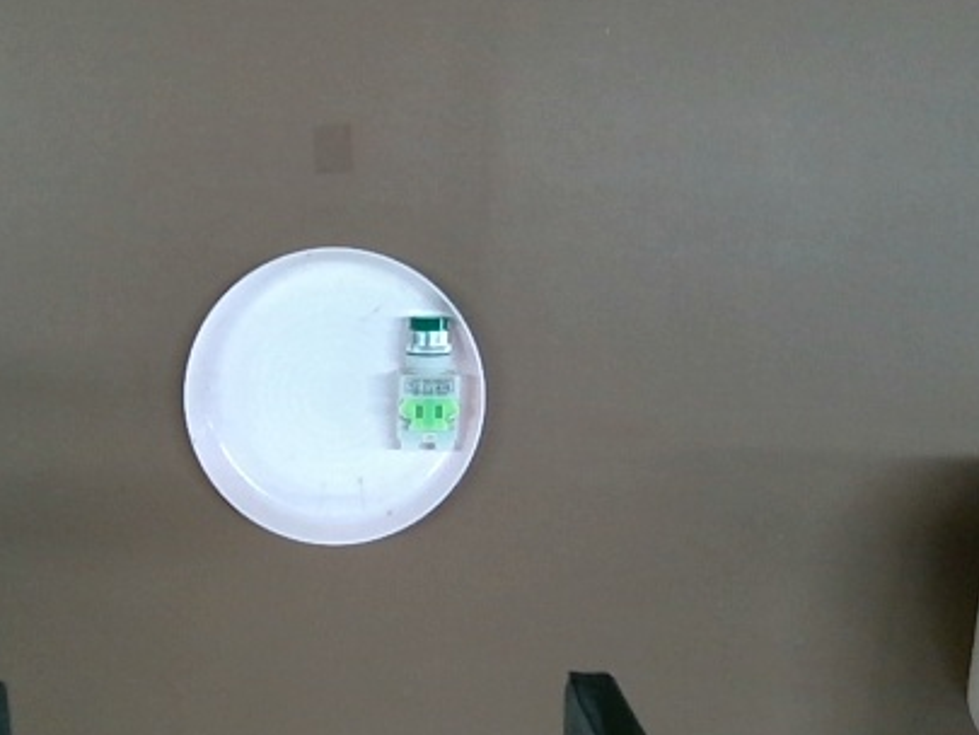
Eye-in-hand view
**Question:** gripper pushed 7 inches where it points... still short of the white plate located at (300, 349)?
**Answer:** Yes

**Question:** Would you say the end effector should go up or down, in its camera view, to point directly at the white plate? Use a full sentence.
**Answer:** Aiming the end effector at the white plate requires, in the camera image, a move up.

